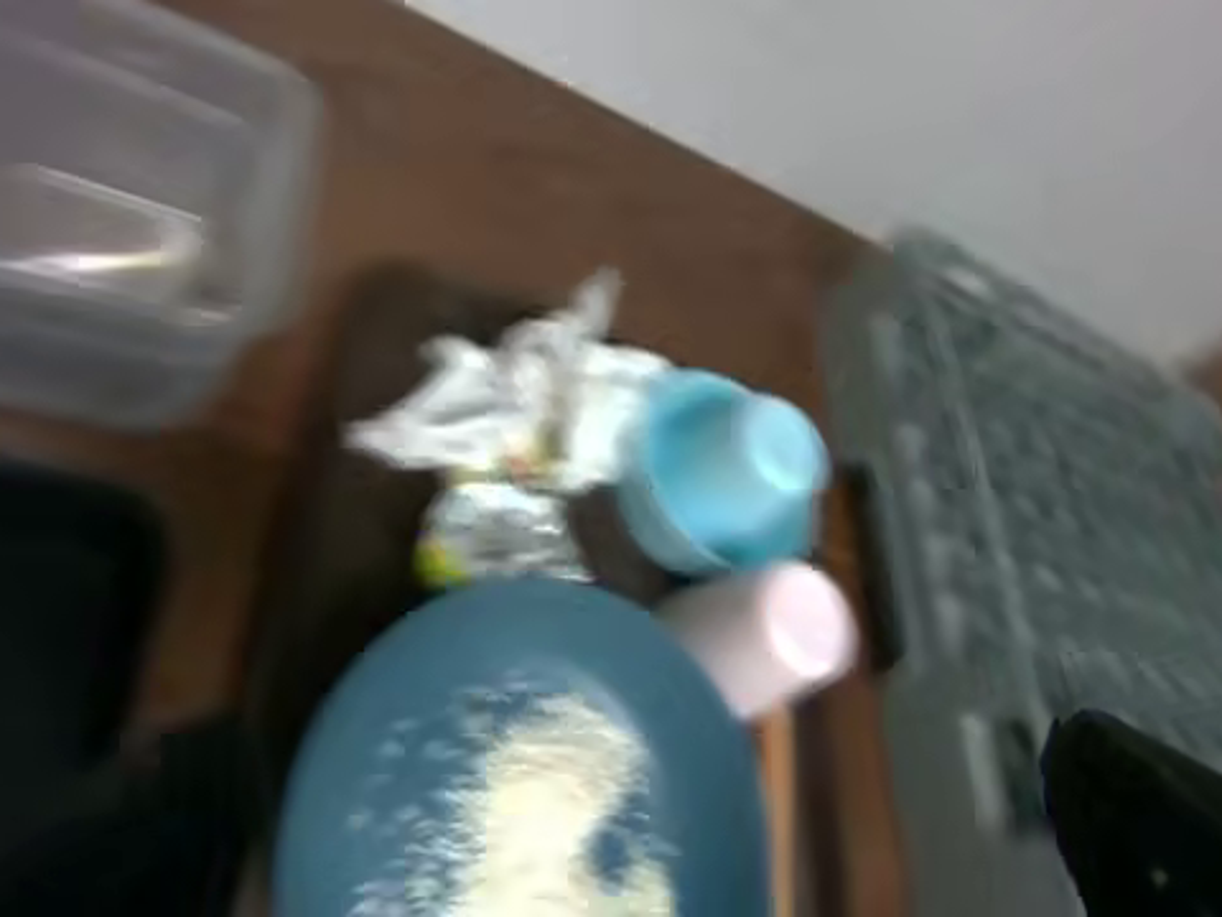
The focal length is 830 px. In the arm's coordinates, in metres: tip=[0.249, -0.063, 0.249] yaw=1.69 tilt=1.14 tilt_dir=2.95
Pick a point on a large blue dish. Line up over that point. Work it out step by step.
Large blue dish: pixel (538, 635)
Where the gripper would land: (210, 912)
Error right in the picture ≈ 0.104 m
Error up in the picture ≈ 0.117 m
Picture right, in the arm's axes = (cos(yaw), sin(yaw)) = (cos(1.69), sin(1.69)) = (-0.119, 0.993)
Picture up, in the arm's axes = (-sin(yaw), cos(yaw)) = (-0.993, -0.119)
Move = error right · picture right + error up · picture up = 0.104 · (-0.119, 0.993) + 0.117 · (-0.993, -0.119) = (-0.129, 0.089) m
Goal = tip + move = (0.249, -0.063) + (-0.129, 0.089) = (0.120, 0.026) m
Distance to move = √((-0.129)² + 0.089²) = 0.157 m
Lined up to begin with (within 0.02 m)? 0.157 ≥ 0.02, so no
